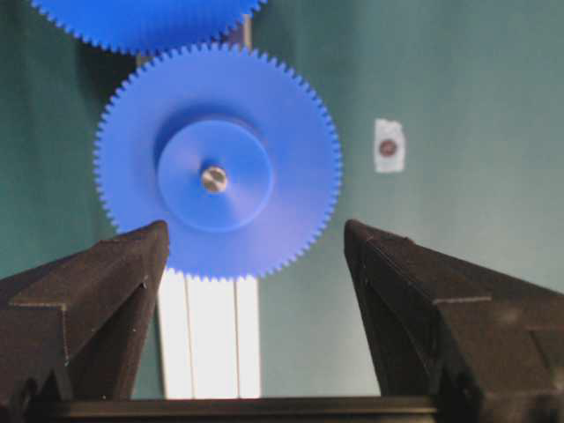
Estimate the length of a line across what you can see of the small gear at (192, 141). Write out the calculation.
Actual span: about 12.6 cm
Endpoints: (118, 90), (322, 231)
Span in the image = sqrt((322 - 118)^2 + (231 - 90)^2) = 248 px
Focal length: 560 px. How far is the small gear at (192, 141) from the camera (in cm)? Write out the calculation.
Distance = focal length * actual span / span in the image = 560 * 12.6 / 248 = 28.5 cm
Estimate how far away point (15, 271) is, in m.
0.386
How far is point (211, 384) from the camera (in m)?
0.391
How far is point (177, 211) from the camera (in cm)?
28.4
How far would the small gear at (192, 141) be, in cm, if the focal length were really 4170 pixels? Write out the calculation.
Distance = focal length * actual span / span in the image = 4170 * 12.6 / 248 = 211.9 cm
